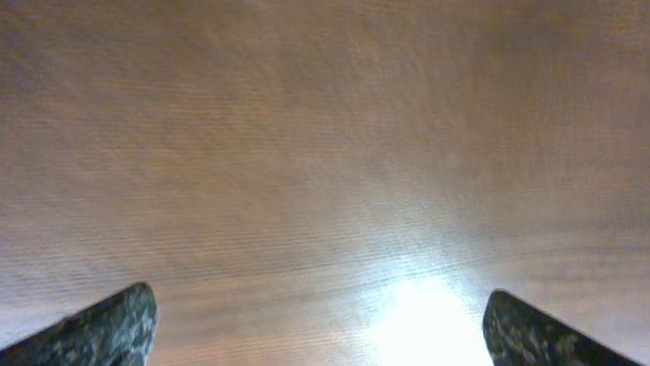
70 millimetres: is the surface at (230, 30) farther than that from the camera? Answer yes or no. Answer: Yes.
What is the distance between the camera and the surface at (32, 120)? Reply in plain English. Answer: It's about 144 millimetres away.
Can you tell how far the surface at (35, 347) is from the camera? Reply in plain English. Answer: Looks like 59 millimetres.
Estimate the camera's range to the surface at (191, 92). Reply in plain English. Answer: Its depth is about 158 millimetres.
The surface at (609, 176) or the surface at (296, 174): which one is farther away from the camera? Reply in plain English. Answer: The farther one is the surface at (609, 176).
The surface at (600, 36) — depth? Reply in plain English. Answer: The camera is 211 millimetres from the surface at (600, 36).
